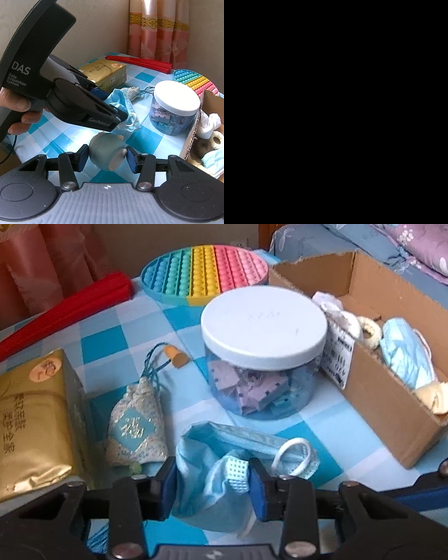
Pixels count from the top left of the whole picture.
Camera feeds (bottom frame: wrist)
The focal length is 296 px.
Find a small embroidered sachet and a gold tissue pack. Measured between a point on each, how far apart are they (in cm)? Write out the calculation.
Small embroidered sachet: at (134, 425), depth ≈ 21.9 cm
Gold tissue pack: at (20, 425), depth ≈ 17.2 cm
Difference in the image plane ≈ 7.4 cm
Depth difference = 21.9 - 17.2 = 4.7 cm
Distance = √(difference in the image plane² + depth difference²) = √(7.4² + 4.7²) = 8.8 cm
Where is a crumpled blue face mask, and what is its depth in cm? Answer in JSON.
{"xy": [217, 465], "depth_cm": 14.0}
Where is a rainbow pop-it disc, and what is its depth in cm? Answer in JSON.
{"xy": [205, 271], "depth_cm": 42.3}
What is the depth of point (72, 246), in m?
0.507
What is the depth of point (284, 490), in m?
0.107
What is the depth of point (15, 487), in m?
0.142
